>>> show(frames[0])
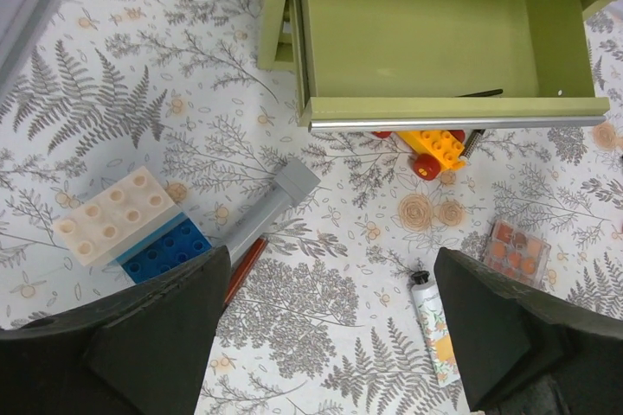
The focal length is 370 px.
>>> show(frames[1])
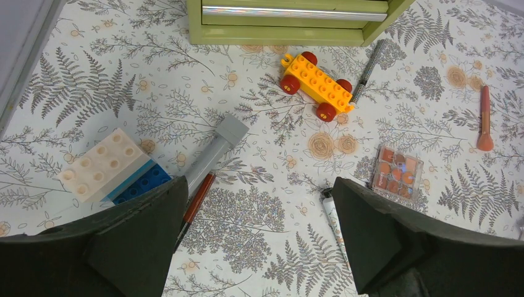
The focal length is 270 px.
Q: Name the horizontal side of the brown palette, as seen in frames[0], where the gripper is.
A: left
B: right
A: A
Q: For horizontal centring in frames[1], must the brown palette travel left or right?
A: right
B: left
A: B
